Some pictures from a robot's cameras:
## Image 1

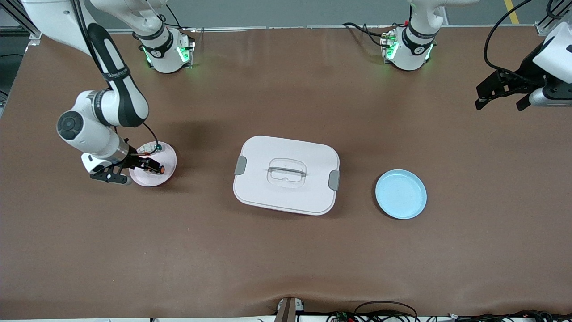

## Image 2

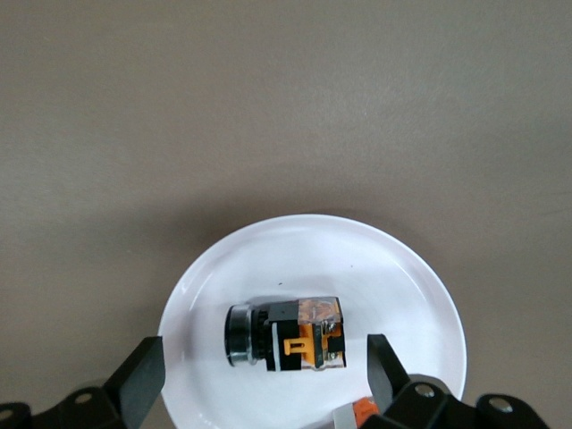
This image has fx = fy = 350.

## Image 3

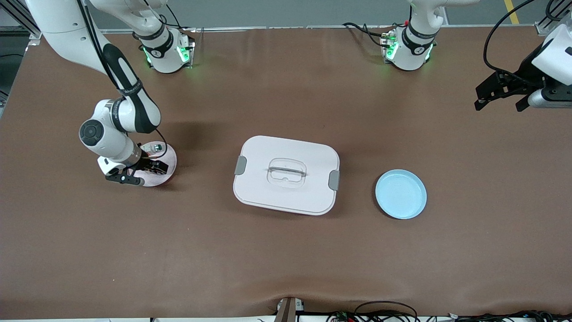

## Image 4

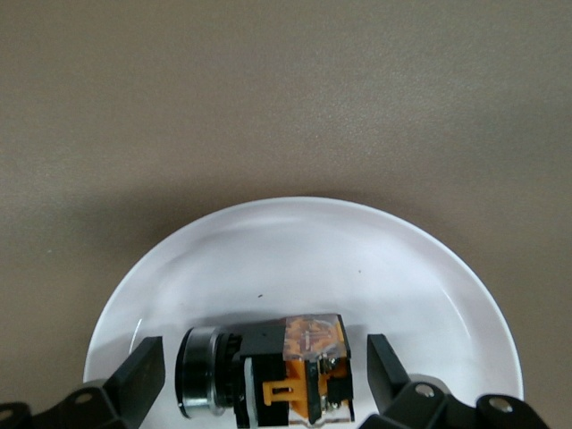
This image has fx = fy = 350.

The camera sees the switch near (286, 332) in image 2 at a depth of 0.190m.
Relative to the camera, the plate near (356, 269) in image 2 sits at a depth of 0.212m.
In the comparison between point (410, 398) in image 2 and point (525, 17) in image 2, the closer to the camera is point (410, 398) in image 2.
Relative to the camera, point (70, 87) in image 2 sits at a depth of 0.211m.
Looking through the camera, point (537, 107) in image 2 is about 0.200m away.
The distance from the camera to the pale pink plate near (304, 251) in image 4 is 0.150m.
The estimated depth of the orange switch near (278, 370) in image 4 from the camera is 0.127m.
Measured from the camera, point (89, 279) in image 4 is 0.160m away.
